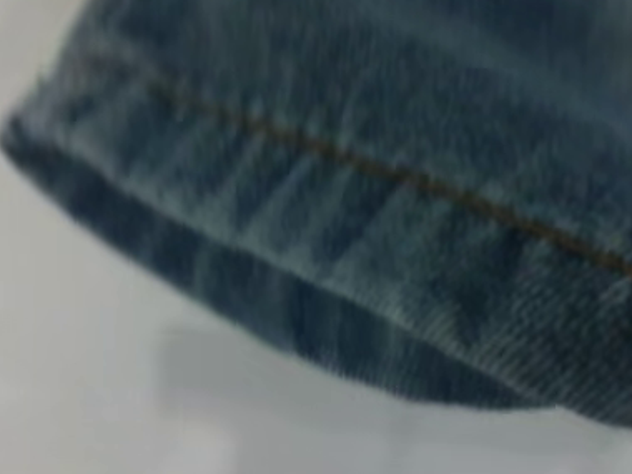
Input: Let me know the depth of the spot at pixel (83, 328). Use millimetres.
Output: I'd say 265 millimetres.
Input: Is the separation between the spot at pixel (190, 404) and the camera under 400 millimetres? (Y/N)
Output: Y.
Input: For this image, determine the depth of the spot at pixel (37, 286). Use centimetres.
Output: Somewhere near 26.2 centimetres.
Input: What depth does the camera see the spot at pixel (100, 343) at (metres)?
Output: It's about 0.266 metres away.
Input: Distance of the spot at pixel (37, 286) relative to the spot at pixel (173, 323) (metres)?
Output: Best guess: 0.034 metres.
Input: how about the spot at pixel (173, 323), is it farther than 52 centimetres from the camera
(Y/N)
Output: N.
